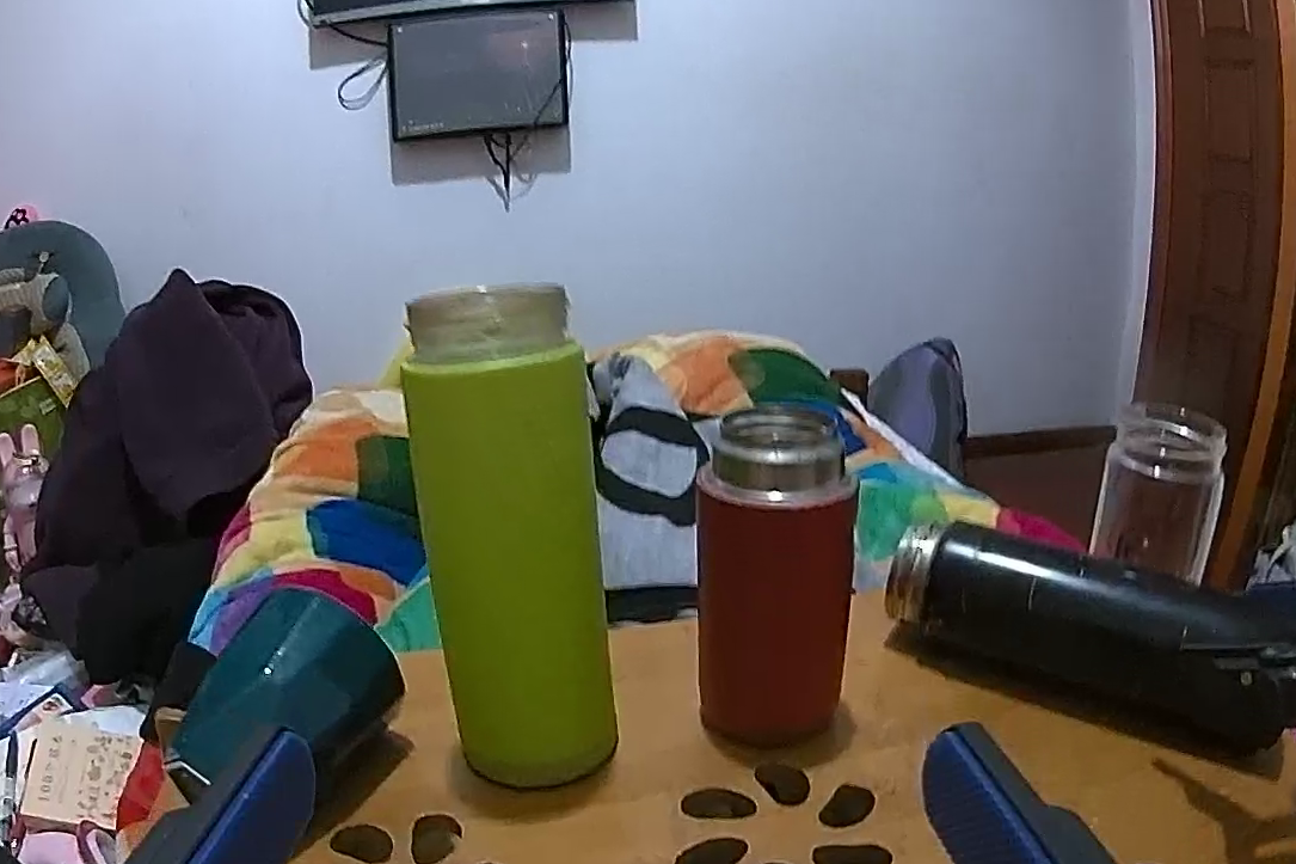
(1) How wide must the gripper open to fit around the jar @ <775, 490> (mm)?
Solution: 57mm.
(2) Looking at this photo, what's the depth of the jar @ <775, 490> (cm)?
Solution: 24.3cm.
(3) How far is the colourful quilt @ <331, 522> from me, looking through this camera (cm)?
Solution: 69.2cm.
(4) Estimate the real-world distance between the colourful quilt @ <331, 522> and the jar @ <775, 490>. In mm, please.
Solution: 563mm.
